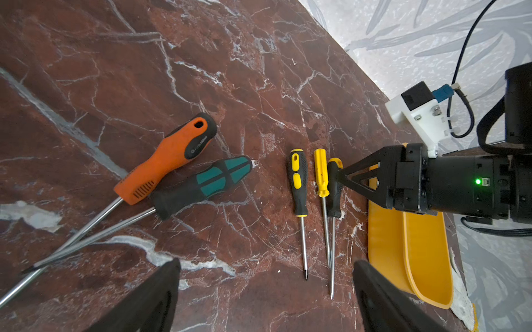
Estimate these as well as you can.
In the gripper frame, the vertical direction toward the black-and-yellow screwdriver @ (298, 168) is down.
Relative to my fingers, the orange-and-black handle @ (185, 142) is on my left.
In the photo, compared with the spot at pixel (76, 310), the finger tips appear higher.
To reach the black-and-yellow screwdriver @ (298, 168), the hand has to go right.
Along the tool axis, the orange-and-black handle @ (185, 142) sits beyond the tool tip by 4 inches.
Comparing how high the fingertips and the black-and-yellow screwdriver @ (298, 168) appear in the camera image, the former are lower.
